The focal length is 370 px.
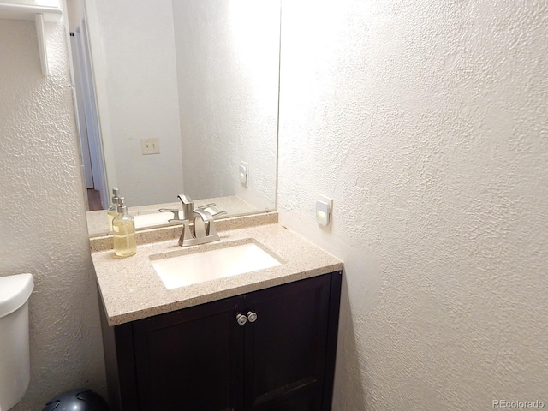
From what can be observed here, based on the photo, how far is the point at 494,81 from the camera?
74cm

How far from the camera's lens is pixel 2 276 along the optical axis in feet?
3.94

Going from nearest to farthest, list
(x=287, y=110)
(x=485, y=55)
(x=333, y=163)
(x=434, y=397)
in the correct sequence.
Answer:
(x=485, y=55)
(x=434, y=397)
(x=333, y=163)
(x=287, y=110)

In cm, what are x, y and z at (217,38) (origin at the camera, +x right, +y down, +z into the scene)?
(-23, -66, 150)

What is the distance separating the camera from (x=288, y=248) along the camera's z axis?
1389mm

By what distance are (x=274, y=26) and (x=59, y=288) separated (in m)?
1.25

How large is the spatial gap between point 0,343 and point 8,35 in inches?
35.0

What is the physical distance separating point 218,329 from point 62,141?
0.77 m

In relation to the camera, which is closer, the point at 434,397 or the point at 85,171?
the point at 434,397

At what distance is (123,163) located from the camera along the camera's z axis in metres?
1.36

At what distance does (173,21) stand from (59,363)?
4.31ft

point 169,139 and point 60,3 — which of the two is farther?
point 169,139

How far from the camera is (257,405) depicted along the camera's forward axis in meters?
1.26

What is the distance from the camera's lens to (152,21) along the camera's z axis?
1.33 metres

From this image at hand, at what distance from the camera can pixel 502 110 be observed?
735 millimetres

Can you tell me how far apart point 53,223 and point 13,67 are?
0.49 meters

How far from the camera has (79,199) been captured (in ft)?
4.15

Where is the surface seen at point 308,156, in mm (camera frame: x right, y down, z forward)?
(126, -179, 1365)

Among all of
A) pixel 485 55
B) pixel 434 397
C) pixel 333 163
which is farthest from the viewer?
pixel 333 163

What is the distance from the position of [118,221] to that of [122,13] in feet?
2.33

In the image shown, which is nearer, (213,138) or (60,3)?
(60,3)

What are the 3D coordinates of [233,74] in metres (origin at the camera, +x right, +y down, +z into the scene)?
(-0.17, -0.54, 1.54)

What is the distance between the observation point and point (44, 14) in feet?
3.49
